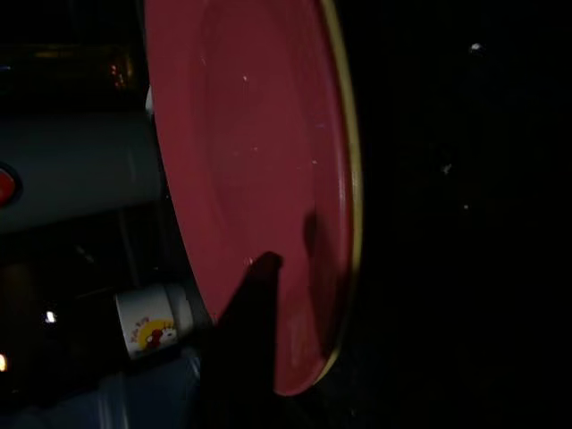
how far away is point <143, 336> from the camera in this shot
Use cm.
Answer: Maybe 45.9 cm.
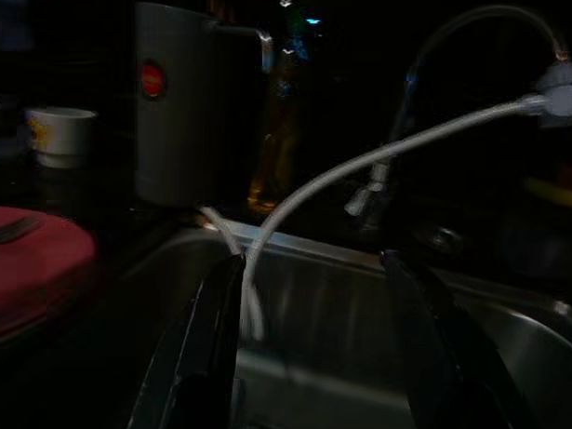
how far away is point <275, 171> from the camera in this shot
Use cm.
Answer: Maybe 53.2 cm.
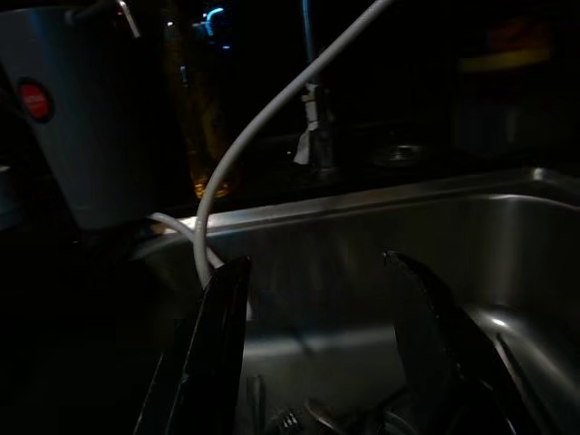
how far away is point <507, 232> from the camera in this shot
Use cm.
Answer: Maybe 43.7 cm.
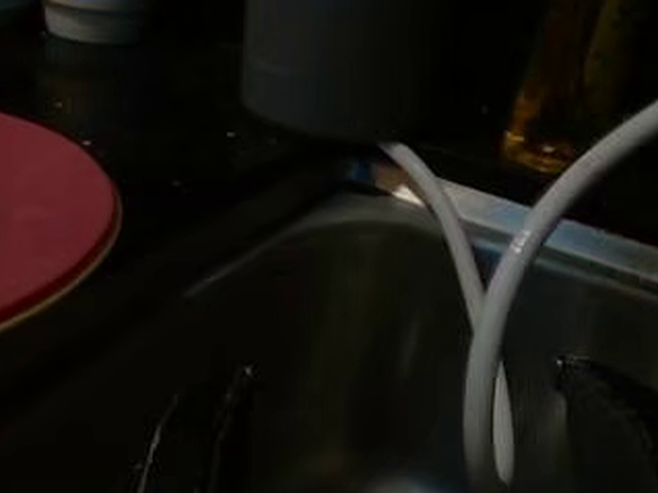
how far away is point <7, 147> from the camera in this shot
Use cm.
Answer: Maybe 35.2 cm.
